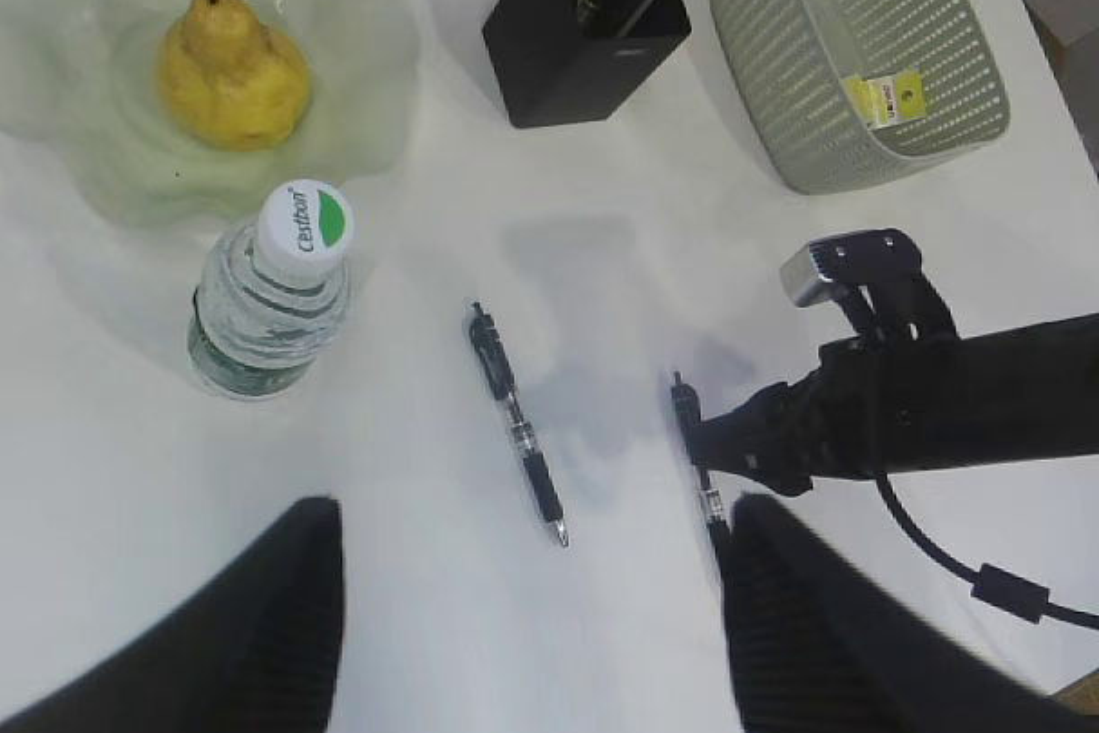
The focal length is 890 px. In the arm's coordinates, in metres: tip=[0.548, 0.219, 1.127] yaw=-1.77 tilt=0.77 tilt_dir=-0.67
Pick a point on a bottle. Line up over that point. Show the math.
Bottle: pixel (272, 299)
Spot straight below the gripper: (230, 586)
Offset right in the image ≈ -0.011 m, ignoring height (the point only appears right of the landing spot because of the viewpoint)
Offset up in the image ≈ 0.101 m
Image right, in the arm's axes = (cos(yaw), sin(yaw)) = (cos(-1.77), sin(-1.77)) = (-0.198, -0.980)
Image up, in the arm's axes = (-sin(yaw), cos(yaw)) = (0.980, -0.198)
Move = offset right · image right + offset up · image up = -0.011 · (-0.198, -0.980) + 0.101 · (0.980, -0.198) = (0.101, -0.009) m
Goal = tip + move = (0.548, 0.219) + (0.101, -0.009) = (0.649, 0.210) m
Length of the move = √(0.101² + (-0.009)²) = 0.101 m
Lined up before moving (within 0.02 m)? 0.101 ≥ 0.02, so no
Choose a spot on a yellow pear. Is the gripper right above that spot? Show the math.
Yellow pear: pixel (232, 75)
Spot straight below the gripper: (230, 586)
Offset right in the image ≈ -0.030 m
Offset up in the image ≈ 0.238 m
Image right, in the arm's axes = (cos(yaw), sin(yaw)) = (cos(-1.77), sin(-1.77)) = (-0.198, -0.980)
Image up, in the arm's axes = (-sin(yaw), cos(yaw)) = (0.980, -0.198)
Move = offset right · image right + offset up · image up = -0.030 · (-0.198, -0.980) + 0.238 · (0.980, -0.198) = (0.239, -0.018) m
Goal = tip + move = (0.548, 0.219) + (0.239, -0.018) = (0.787, 0.201) m
Length of the move = √(0.239² + (-0.018)²) = 0.240 m
Lined up (within 0.02 m)? 0.240 ≥ 0.02, so no
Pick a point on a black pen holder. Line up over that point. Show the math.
Black pen holder: pixel (562, 75)
Spot straight below the gripper: (230, 586)
Offset right in the image ≈ 0.148 m
Offset up in the image ≈ 0.283 m
Image right, in the arm's axes = (cos(yaw), sin(yaw)) = (cos(-1.77), sin(-1.77)) = (-0.198, -0.980)
Image up, in the arm's axes = (-sin(yaw), cos(yaw)) = (0.980, -0.198)
Move = offset right · image right + offset up · image up = 0.148 · (-0.198, -0.980) + 0.283 · (0.980, -0.198) = (0.248, -0.201) m
Goal = tip + move = (0.548, 0.219) + (0.248, -0.201) = (0.796, 0.018) m
Length of the move = √(0.248² + (-0.201)²) = 0.319 m
Lined up before moving (within 0.02 m)? 0.319 ≥ 0.02, so no
